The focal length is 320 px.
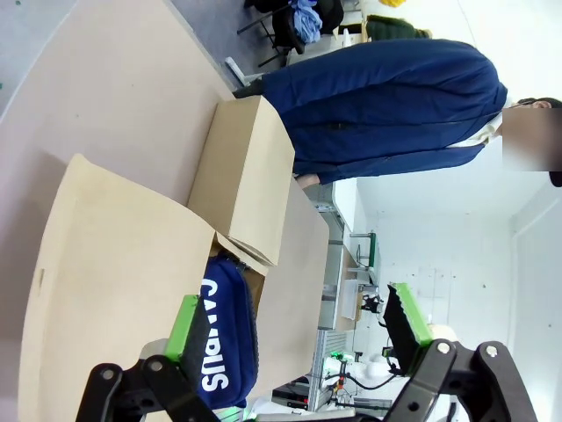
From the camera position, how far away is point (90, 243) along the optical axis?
0.25 meters

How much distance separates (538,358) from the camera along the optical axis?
194.2 centimetres

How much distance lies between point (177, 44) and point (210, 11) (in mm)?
1513

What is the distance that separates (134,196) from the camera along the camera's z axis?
293 millimetres

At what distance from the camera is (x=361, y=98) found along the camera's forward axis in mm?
732

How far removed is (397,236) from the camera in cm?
331.6

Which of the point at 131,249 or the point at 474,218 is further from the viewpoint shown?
the point at 474,218

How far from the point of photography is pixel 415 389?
74 millimetres

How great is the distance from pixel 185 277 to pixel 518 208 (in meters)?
3.51

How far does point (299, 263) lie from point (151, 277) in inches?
27.10

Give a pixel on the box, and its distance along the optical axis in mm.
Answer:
[113, 263], 267 mm

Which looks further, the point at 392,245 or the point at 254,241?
the point at 392,245

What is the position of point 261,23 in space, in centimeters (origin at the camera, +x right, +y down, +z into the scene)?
(-15.2, -145.5, 211.1)

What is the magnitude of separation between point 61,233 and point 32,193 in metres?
0.06

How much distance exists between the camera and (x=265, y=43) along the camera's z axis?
2.21m

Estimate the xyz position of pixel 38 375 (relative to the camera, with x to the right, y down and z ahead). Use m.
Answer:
(-0.205, 0.135, 0.187)

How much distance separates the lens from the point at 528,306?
2.30m
